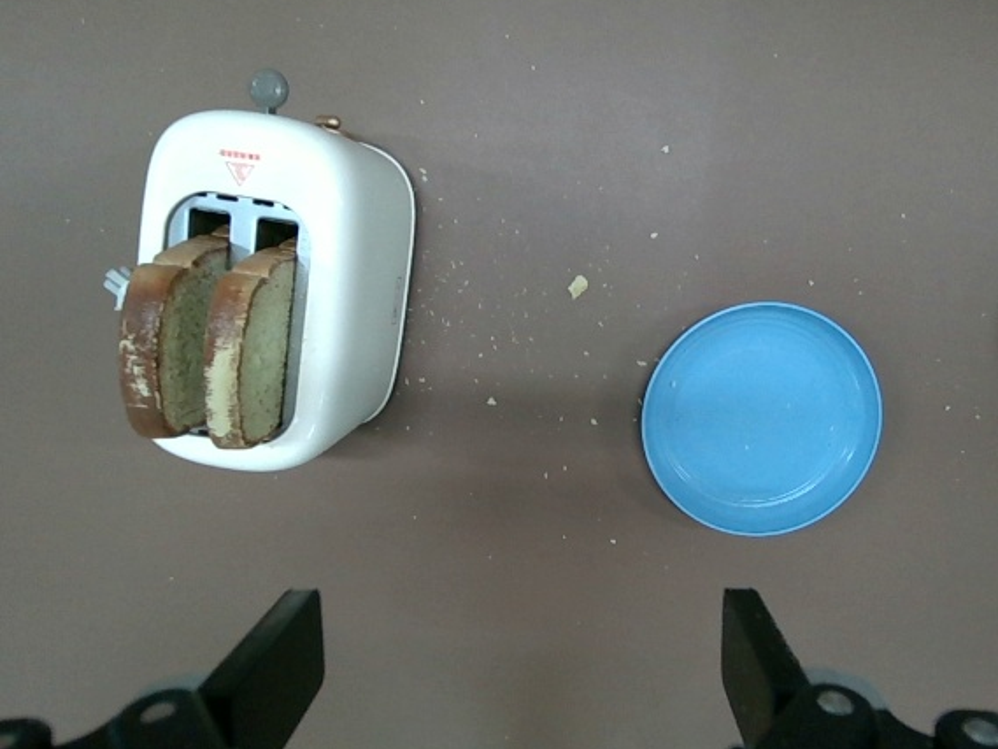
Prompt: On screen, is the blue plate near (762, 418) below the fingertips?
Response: No.

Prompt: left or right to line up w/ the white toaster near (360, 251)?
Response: Left.

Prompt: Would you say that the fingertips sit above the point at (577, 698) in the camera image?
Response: Yes.

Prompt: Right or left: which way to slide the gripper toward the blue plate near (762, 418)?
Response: Right.

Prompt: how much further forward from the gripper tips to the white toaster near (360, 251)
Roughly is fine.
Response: 11 in.

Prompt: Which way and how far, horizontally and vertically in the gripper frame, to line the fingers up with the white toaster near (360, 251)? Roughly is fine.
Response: Left 5 in, up 4 in.

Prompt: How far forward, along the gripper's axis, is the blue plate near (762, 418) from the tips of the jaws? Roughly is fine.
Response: 16 in.

